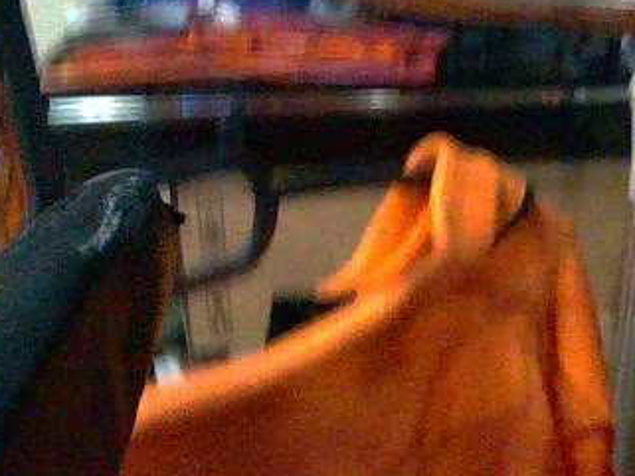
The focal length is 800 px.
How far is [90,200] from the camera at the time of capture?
89mm

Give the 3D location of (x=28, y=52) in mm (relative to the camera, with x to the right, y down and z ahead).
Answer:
(-68, -44, 191)

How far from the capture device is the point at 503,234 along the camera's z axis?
0.276 metres

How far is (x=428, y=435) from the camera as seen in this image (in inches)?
11.41

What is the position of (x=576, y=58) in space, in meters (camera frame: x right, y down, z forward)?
(0.249, -0.172, 0.743)

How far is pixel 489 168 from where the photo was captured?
0.898 feet

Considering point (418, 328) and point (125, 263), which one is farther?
point (418, 328)

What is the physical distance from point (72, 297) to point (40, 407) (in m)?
0.010

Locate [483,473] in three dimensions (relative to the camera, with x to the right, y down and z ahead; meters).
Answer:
(0.063, 0.088, 0.308)

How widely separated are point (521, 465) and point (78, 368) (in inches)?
10.39

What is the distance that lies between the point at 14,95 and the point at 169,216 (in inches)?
4.53

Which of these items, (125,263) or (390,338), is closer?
(125,263)

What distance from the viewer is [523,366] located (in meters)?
0.292

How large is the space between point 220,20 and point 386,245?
63.6 centimetres

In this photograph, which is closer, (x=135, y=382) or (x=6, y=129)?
(x=135, y=382)

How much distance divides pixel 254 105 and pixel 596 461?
0.475m

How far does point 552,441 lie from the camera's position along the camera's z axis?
12.13 inches

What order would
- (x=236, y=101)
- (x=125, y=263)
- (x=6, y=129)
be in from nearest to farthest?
1. (x=125, y=263)
2. (x=6, y=129)
3. (x=236, y=101)

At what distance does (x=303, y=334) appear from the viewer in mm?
235

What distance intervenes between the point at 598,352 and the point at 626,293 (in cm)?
38.2

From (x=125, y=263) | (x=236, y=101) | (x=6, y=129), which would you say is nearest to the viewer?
(x=125, y=263)

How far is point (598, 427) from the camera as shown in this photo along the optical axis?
0.314m

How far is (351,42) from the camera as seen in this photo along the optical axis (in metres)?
0.781
